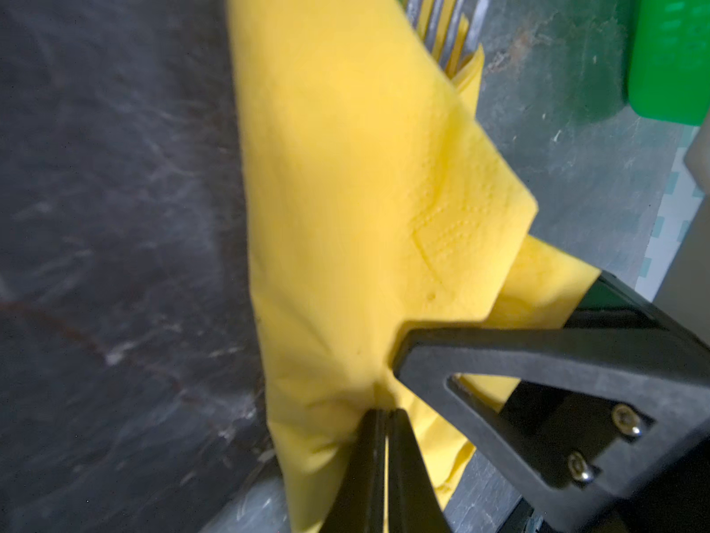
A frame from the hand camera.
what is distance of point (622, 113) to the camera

About 18.6 cm.

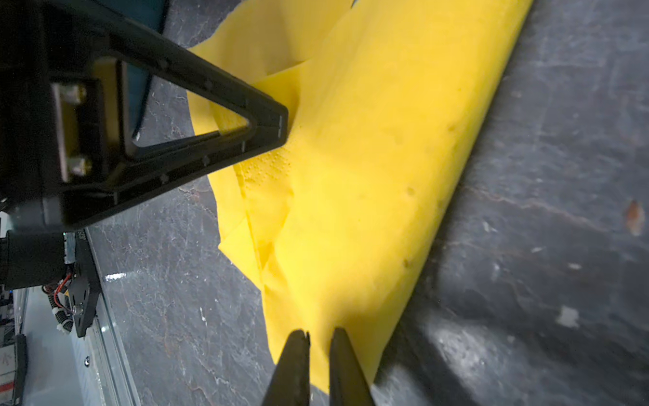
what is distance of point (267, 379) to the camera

About 15.3 cm.

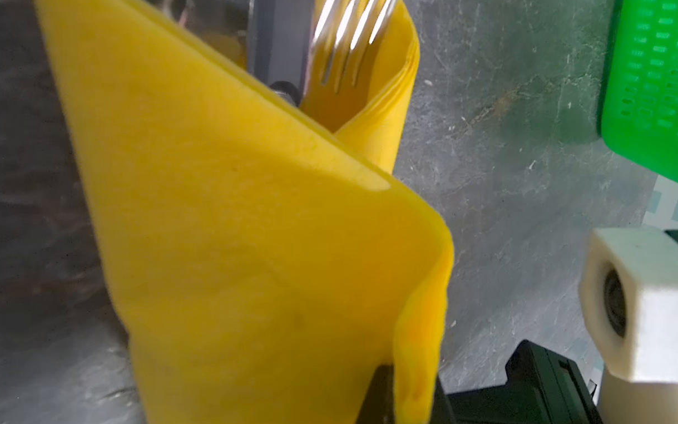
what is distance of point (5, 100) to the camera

About 7.5 cm.

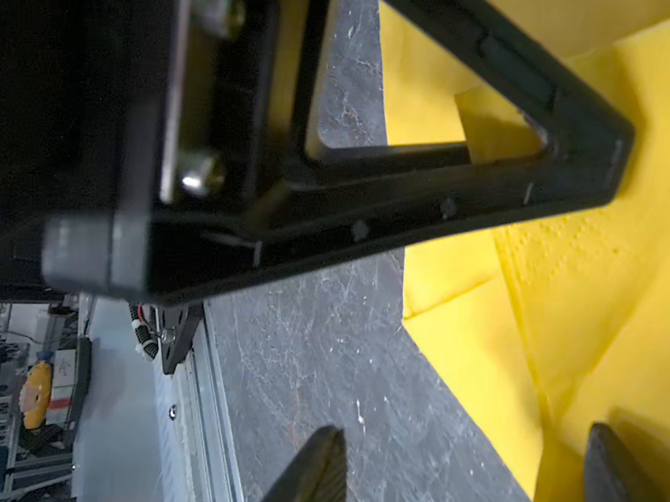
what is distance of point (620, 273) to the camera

About 9.0 cm.

